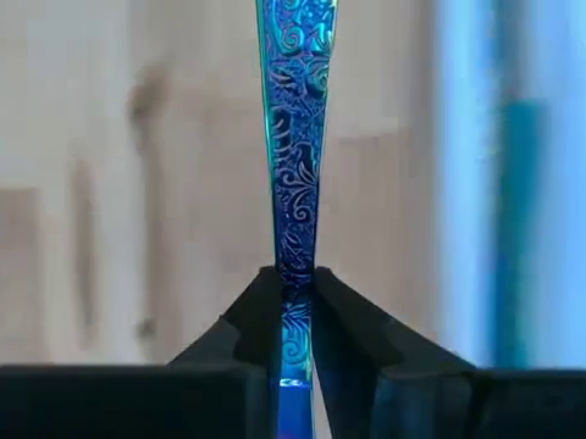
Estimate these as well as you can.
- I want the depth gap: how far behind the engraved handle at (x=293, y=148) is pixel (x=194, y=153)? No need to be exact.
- About 9cm.
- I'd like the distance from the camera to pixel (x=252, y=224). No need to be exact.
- About 19cm.
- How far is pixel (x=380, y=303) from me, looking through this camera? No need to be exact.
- About 20cm.
